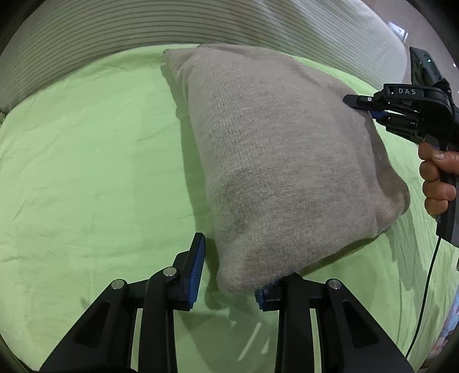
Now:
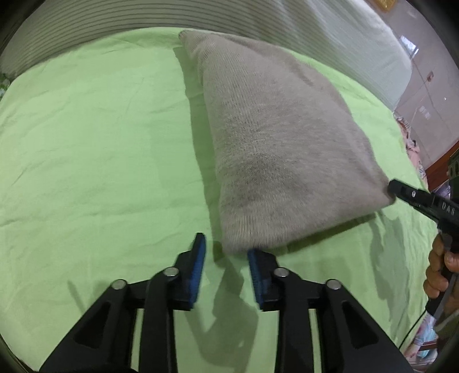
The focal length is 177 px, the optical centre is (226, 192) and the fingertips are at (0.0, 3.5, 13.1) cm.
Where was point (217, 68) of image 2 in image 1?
[199, 81]
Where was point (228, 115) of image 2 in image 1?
[208, 130]
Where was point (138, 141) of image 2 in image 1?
[128, 173]
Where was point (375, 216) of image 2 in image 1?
[394, 225]
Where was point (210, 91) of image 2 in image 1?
[193, 107]
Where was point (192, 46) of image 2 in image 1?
[177, 64]
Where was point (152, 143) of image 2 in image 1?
[142, 175]
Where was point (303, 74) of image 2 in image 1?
[305, 73]
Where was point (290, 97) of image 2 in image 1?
[282, 95]
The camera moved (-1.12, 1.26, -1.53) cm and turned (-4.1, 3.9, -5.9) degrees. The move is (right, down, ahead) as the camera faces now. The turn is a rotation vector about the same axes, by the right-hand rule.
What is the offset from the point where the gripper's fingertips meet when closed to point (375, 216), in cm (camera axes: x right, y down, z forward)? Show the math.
Same point in image 1: (394, 225)
Lens distortion: too large to triangulate
Depth by eye ≈ 18.1 cm
Right of the camera ≈ 20.7 cm
Down from the camera ≈ 3.4 cm
From the fingertips = (right, down, depth) − fingertips = (20.7, 3.4, 18.1) − (0.0, 3.5, 13.1) = (20.7, -0.1, 5.0) cm
Would closing now pinch that exact spot? no
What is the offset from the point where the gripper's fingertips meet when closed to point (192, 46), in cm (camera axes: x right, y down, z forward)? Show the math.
Same point in image 1: (177, 64)
Lens distortion: significant, but it mostly cancels in the depth
Without the rotation = (177, 64) rotated by (4.1, -3.9, 5.9) degrees = (176, 35)
Parallax in x = 176 − 192 = -16 px
Pixels from centre = 176 − 226 = -50 px
Depth = (focal length × move right − pixels from centre × move ahead) / parallax = (177 × (-1.12) − (-50) × (-1.53)) / (-16) = (-198.24 − 76.5) / (-16) = -274.74 / (-16) = 17.2 cm
Right of the camera ≈ -4.6 cm
Down from the camera ≈ -19.3 cm
From the fingertips = (right, down, depth) − fingertips = (-4.6, -19.3, 17.2) − (0.0, 3.5, 13.1) = (-4.6, -22.8, 4.1) cm
Would closing now pinch that exact spot? no
